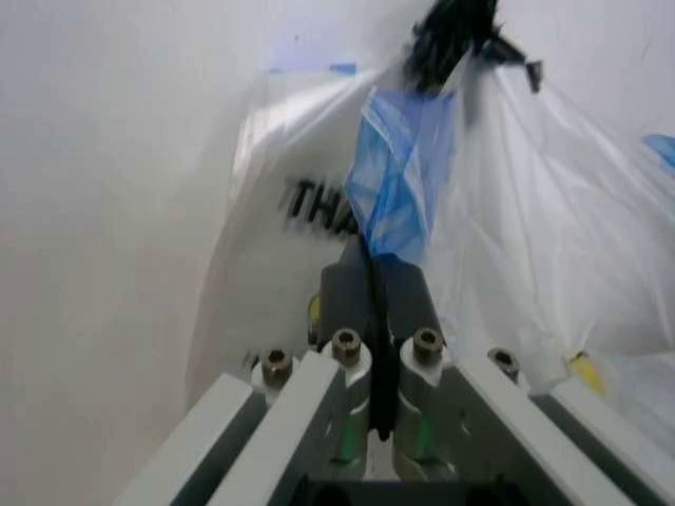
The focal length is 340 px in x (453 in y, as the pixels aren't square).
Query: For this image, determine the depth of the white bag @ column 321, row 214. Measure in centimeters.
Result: roughly 32.2 cm
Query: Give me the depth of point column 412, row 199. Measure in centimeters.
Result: roughly 12.6 cm
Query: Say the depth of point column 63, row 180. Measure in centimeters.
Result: roughly 28.2 cm
